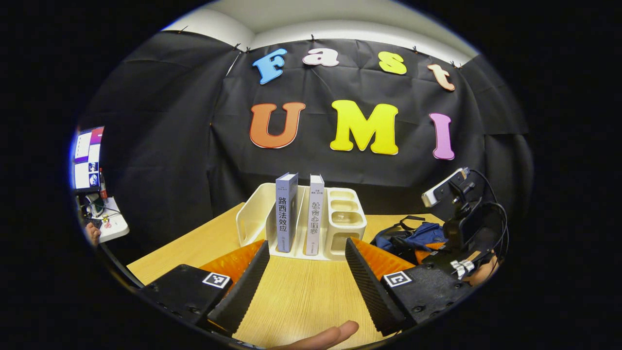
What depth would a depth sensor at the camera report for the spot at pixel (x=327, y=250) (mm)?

359

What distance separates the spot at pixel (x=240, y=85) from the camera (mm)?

731

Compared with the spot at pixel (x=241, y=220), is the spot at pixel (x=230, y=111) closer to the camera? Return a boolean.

False

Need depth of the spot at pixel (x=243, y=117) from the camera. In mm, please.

743

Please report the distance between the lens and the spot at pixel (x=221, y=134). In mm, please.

750

